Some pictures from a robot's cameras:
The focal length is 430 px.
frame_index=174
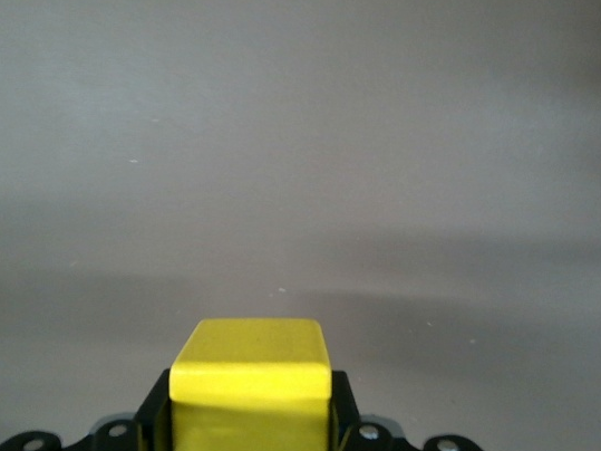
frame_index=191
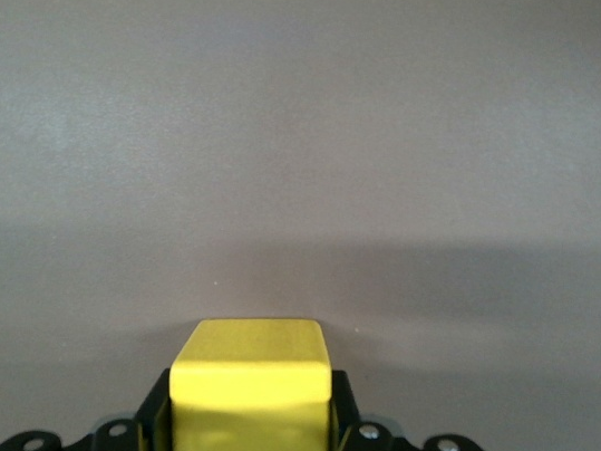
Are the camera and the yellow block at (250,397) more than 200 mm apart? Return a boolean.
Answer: False
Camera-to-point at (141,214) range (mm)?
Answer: 170 mm
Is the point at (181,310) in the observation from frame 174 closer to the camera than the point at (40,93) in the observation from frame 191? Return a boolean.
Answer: False
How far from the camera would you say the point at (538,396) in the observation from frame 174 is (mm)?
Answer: 338 mm
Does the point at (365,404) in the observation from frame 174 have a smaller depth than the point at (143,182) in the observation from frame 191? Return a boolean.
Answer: False
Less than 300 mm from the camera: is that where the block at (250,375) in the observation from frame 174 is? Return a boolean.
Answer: True
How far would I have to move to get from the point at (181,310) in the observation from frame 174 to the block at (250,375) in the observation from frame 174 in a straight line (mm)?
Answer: 210 mm
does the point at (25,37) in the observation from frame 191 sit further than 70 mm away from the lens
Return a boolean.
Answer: True
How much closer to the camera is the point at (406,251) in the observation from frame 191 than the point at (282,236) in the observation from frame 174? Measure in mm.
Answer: 148 mm
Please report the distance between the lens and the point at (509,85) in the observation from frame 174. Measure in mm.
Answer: 302 mm
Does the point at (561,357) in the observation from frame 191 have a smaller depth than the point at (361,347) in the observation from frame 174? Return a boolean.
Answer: True
